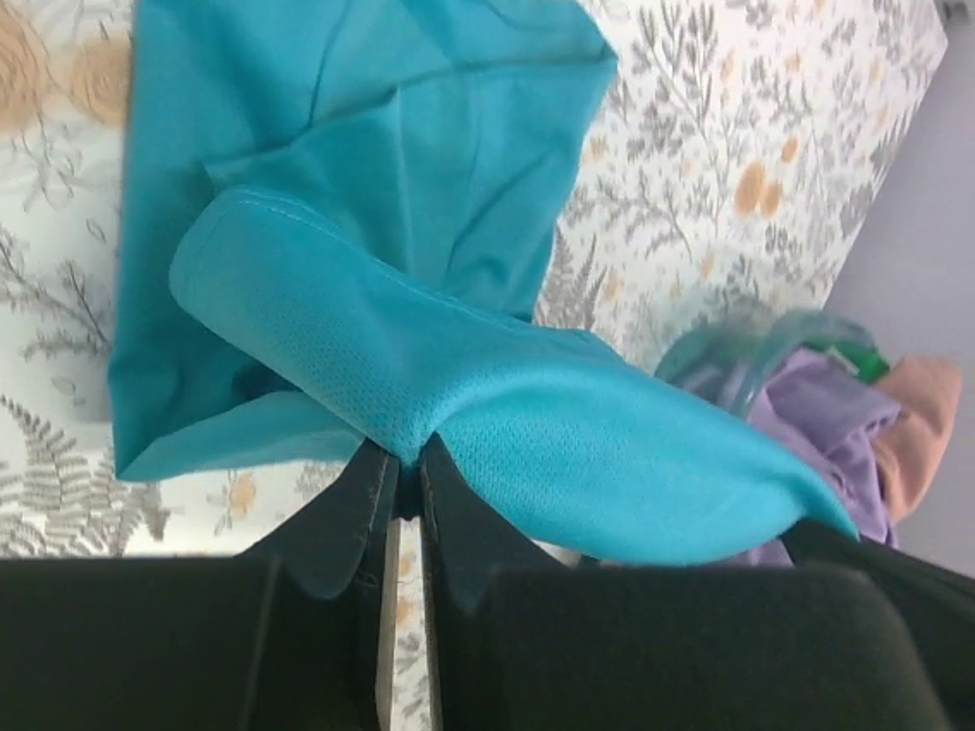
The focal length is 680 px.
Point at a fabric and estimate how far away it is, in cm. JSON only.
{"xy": [927, 382], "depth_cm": 53.5}
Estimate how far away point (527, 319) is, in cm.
38.4
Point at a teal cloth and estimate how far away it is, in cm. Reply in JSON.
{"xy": [361, 116], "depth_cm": 28.0}
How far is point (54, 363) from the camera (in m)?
0.25
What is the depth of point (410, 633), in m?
0.44
